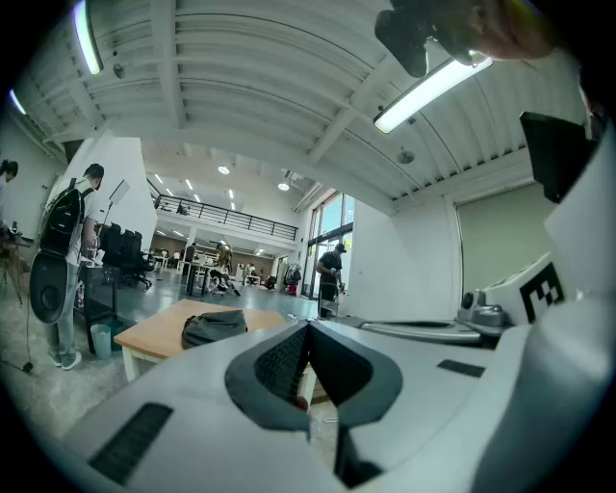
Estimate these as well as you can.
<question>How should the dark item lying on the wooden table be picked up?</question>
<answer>Grip it gently by a raised fold and lift slowly, since it looks soft and may sag.</answer>
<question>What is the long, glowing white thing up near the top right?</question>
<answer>A ceiling light</answer>
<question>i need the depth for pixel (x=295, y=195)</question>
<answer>Around 7.62 m</answer>
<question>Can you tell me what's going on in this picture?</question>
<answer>A gripper is in the foreground of a large, bright indoor workspace with a wooden table, several people standing around and a railed upper level at the back.</answer>
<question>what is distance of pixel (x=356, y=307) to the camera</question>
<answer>Around 3.13 m</answer>
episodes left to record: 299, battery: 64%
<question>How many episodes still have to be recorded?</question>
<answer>299 episodes</answer>
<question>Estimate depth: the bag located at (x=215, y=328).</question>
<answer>Around 0.69 m</answer>
